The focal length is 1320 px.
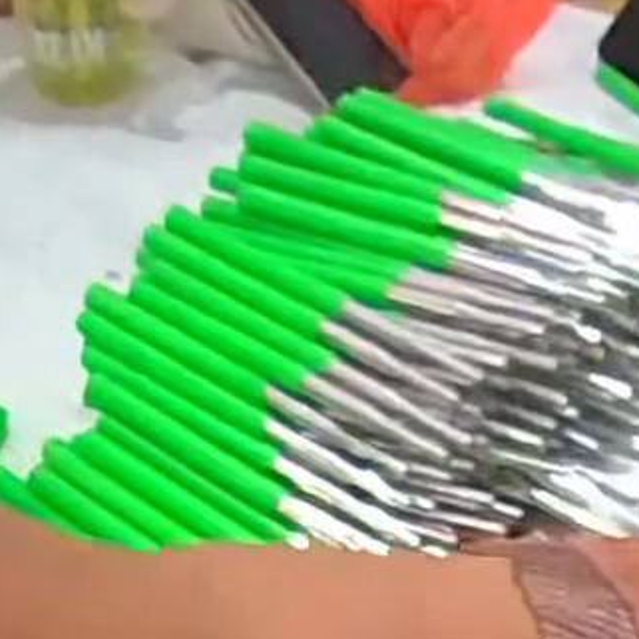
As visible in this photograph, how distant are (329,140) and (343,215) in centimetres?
5.3

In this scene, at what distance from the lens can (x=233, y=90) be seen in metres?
0.92

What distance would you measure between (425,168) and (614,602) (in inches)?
15.02

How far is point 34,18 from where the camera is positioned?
90.0 centimetres

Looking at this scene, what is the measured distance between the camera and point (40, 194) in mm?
793

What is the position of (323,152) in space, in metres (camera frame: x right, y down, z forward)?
(0.002, -0.083, 0.660)

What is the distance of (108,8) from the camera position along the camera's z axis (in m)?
0.89

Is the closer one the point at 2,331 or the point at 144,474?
the point at 144,474

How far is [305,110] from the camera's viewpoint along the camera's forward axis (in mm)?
925

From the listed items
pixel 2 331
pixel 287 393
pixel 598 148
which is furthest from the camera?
pixel 598 148

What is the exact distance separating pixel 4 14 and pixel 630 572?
764 millimetres

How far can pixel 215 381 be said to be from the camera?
23.10 inches

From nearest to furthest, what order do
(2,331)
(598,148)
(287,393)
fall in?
(287,393)
(2,331)
(598,148)

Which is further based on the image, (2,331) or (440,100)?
(440,100)

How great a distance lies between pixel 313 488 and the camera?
575 mm

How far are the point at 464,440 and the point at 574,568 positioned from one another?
291 millimetres

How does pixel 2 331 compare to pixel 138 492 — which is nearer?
pixel 138 492

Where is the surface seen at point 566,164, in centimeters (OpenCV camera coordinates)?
(15.0, -9.5, 82.2)

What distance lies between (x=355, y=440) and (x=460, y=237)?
11.3 centimetres

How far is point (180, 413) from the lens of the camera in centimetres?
58.7

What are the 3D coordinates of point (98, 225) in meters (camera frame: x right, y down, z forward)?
(-0.134, -0.057, 0.791)

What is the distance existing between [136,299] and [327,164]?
119mm

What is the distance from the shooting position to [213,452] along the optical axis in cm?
58.0
